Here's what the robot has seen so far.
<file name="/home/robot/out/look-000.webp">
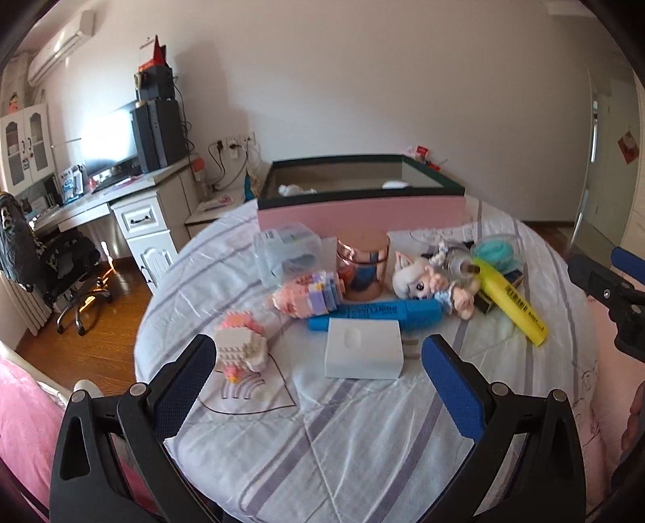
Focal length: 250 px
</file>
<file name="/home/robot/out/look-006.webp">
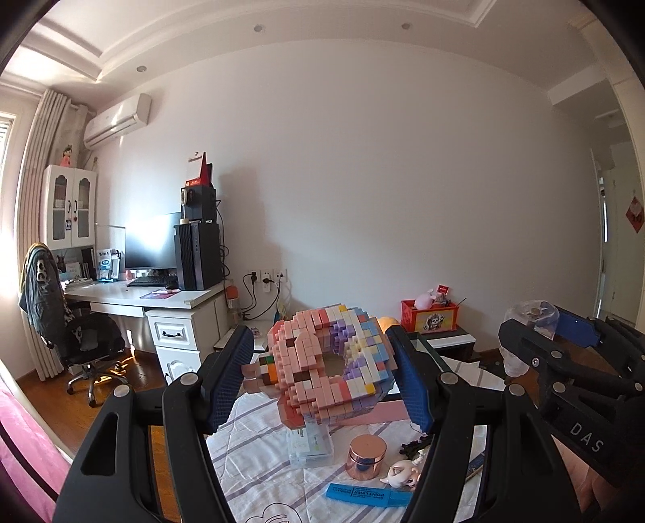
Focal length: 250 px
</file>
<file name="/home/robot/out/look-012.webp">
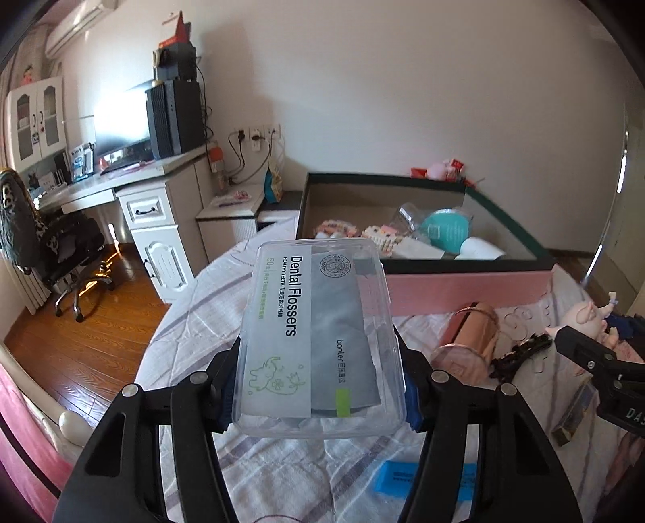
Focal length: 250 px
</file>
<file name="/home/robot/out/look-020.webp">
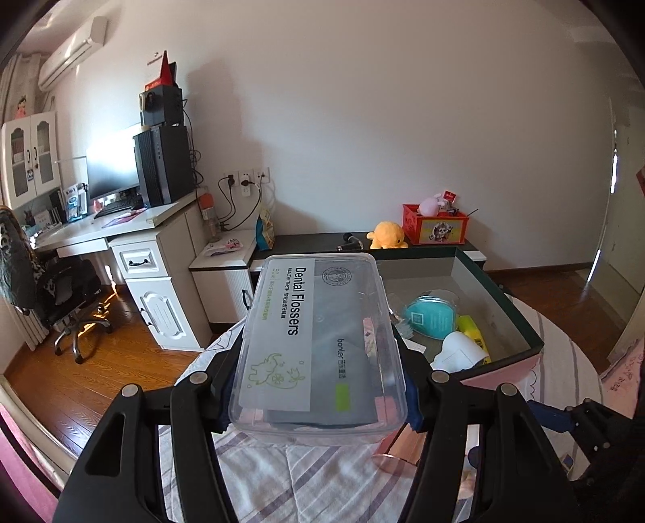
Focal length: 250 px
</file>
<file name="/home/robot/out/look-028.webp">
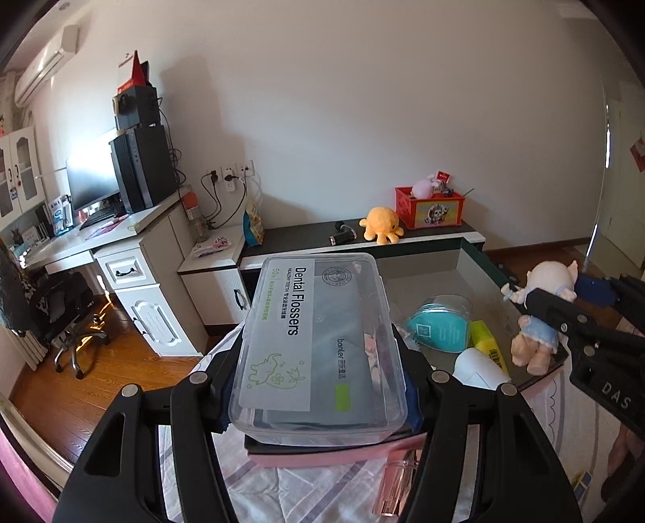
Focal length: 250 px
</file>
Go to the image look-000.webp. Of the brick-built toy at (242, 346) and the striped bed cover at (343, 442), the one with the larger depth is the brick-built toy.
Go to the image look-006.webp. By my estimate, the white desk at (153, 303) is 104.2 cm from the camera.
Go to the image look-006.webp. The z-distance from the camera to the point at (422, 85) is 138.9 cm.
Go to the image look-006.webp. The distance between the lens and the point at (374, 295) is 154.8 cm.
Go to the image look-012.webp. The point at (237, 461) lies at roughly 10.6 cm from the camera.
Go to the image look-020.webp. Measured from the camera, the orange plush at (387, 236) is 110.9 cm away.
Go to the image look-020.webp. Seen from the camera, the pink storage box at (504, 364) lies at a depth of 16.7 cm.
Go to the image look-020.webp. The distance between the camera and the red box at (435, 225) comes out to 116.7 cm.
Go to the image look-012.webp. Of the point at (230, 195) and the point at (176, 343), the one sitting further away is the point at (230, 195).
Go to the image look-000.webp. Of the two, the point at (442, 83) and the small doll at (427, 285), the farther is the point at (442, 83).
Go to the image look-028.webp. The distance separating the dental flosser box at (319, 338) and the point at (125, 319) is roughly 192.0 cm.
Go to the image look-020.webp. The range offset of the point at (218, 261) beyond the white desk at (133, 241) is 26.8 cm.
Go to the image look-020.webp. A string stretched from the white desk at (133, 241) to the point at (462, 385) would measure 109.7 cm.
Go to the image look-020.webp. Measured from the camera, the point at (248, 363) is 7.8 cm away.
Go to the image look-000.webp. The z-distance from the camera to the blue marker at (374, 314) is 18.1 cm.
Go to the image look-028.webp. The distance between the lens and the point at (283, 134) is 108.9 cm.
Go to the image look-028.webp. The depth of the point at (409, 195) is 124.0 cm.
